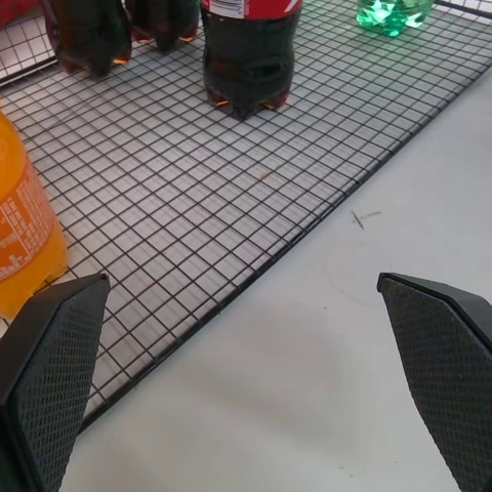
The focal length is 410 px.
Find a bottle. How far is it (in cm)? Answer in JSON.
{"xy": [249, 40], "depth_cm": 22.9}
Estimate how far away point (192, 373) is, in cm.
17.1
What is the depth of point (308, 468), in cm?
14.6
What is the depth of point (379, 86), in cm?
29.6
